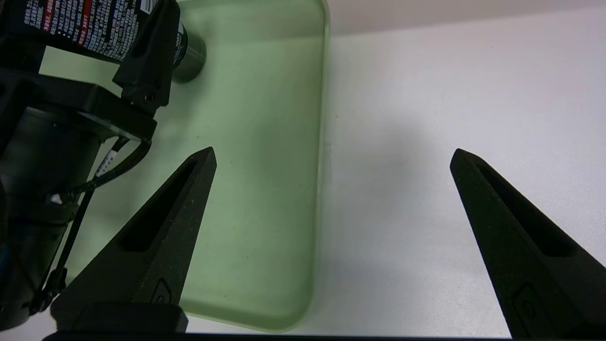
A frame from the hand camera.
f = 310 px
* **estimated depth of the point at x=202, y=85:** 0.275 m.
* **the point at x=487, y=132 depth value:** 0.209 m.
* **farther from camera (the point at x=201, y=157 vs the point at x=393, y=110):** The point at x=393, y=110.
* **more distant: the point at x=219, y=249 or the point at x=60, y=228:** The point at x=219, y=249.
* **distance between the point at x=60, y=228 and the point at x=219, y=249:** 0.108 m.
* **camera depth of the point at x=584, y=243:** 0.187 m.
